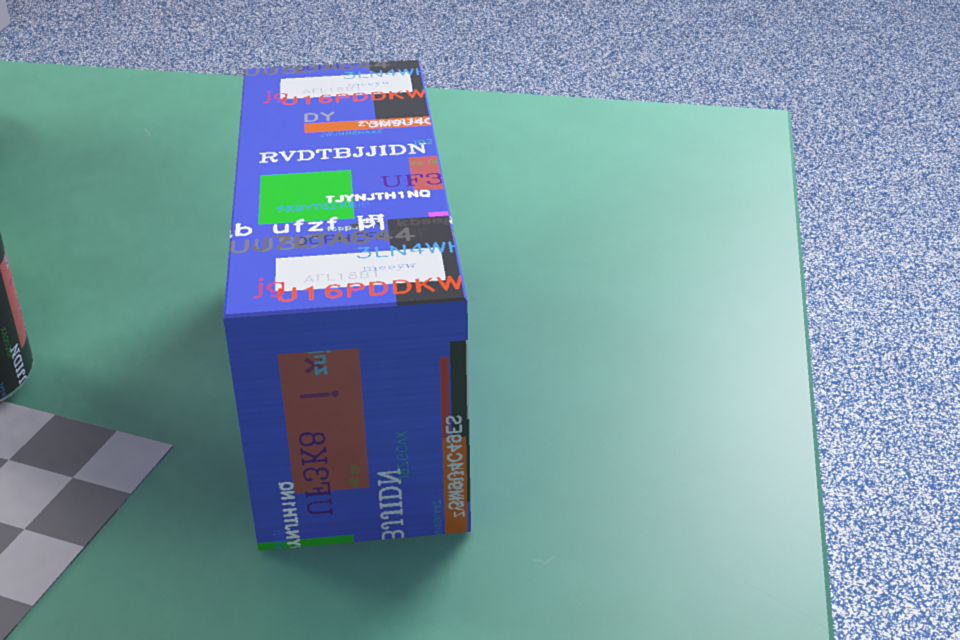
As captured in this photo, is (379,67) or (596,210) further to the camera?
(596,210)

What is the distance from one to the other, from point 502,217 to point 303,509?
218 millimetres

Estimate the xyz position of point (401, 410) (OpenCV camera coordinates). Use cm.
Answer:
(-2.3, 2.7, 37.6)

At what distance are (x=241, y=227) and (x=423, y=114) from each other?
0.311 feet

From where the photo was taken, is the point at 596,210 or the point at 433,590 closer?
the point at 433,590

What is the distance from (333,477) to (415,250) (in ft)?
0.245

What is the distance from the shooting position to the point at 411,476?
0.392 m

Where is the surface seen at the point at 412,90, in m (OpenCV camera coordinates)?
(-0.025, -0.085, 0.470)

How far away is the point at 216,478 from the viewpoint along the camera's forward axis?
1.415 feet

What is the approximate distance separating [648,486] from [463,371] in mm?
93

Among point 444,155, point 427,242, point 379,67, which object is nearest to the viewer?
point 427,242

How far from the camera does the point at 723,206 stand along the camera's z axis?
0.581 metres

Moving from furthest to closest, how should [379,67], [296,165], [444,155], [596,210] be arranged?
1. [444,155]
2. [596,210]
3. [379,67]
4. [296,165]

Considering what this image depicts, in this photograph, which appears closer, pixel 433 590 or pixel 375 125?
pixel 433 590

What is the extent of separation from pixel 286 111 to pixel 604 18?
2132 millimetres

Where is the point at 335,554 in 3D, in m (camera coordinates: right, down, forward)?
(-0.046, 0.075, 0.402)

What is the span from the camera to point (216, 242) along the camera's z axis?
55.8 centimetres

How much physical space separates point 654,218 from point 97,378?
0.828 ft

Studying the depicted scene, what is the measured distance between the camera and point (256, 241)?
382 millimetres

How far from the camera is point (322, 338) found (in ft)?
1.175

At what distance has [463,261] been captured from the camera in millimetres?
544

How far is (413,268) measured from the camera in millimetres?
369

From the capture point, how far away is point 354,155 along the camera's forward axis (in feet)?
1.403
